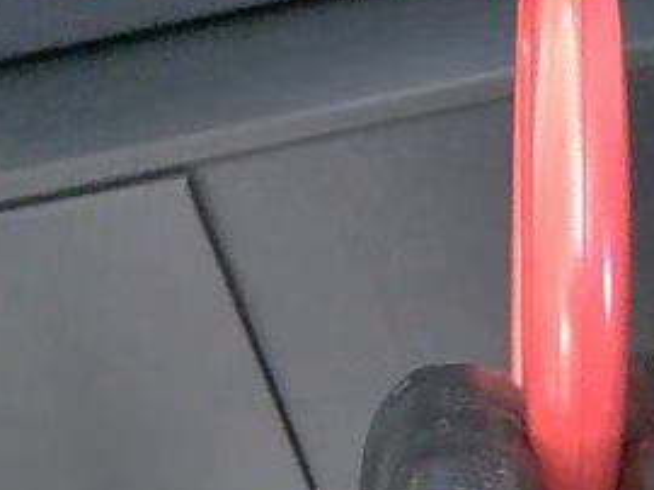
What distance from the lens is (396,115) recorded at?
588mm

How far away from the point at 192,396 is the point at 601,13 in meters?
0.651

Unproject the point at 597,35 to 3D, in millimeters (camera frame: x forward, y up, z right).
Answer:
(90, 19, 25)

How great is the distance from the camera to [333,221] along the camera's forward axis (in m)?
0.631

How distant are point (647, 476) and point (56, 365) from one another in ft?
2.167

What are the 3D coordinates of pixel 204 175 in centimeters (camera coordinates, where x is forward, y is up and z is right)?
(61.5, 3.9, -7.0)

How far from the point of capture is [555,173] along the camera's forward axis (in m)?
0.086

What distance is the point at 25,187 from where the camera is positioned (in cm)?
62.1

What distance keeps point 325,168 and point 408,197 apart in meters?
0.054

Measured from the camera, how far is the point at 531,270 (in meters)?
0.086

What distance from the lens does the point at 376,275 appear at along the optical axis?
65.5 centimetres

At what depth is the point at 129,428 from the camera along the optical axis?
0.736m

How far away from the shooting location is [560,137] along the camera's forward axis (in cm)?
8.7

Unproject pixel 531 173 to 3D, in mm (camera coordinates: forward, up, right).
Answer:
(89, 6, 18)

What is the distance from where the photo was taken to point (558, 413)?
8.0 cm
